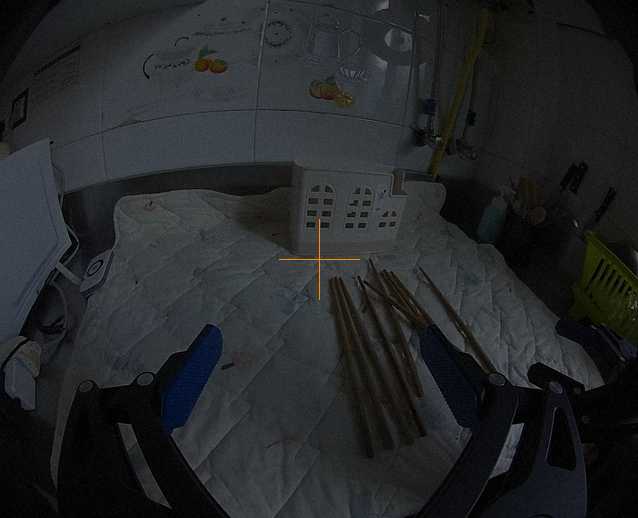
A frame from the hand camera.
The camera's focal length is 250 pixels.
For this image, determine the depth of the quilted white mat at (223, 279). 32 cm.
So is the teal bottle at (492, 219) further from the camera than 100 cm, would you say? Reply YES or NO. NO.
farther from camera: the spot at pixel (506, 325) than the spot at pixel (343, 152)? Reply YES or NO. NO.
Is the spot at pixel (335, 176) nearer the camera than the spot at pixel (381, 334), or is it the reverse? The spot at pixel (381, 334).
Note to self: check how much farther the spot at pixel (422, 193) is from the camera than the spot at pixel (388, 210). 18 cm.
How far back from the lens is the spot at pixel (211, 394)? 18 cm.
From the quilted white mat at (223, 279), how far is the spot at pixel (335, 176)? 21 cm.
